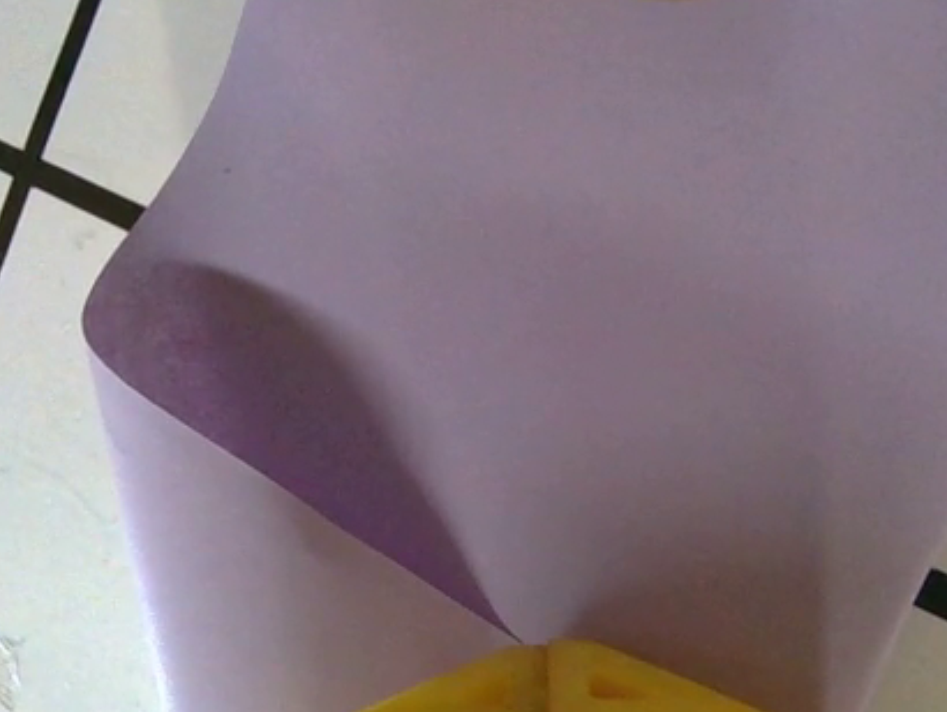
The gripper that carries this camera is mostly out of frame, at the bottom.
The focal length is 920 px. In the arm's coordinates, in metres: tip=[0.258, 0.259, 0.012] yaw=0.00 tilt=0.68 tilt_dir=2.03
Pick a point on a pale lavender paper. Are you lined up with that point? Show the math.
Pale lavender paper: at (622, 308)
Where the gripper would land if it went straight down: (555, 689)
Error right in the picture ~ 0.009 m
Error up in the picture ~ 0.040 m
Picture right, in the arm's axes = (cos(yaw), sin(yaw)) = (cos(0.00), sin(0.00)) = (1.000, 0.000)
Picture up, in the arm's axes = (-sin(yaw), cos(yaw)) = (0.000, 1.000)
Move = error right * picture right + error up * picture up = 0.009 * (1.000, 0.000) + 0.040 * (0.000, 1.000) = (0.009, 0.040) m
Goal = tip + move = (0.258, 0.259) + (0.009, 0.040) = (0.267, 0.299) m
Distance to move = sqrt(0.009**2 + 0.040**2) = 0.041 m
Lined up (within 0.02 m)? 0.041 >= 0.02, so no
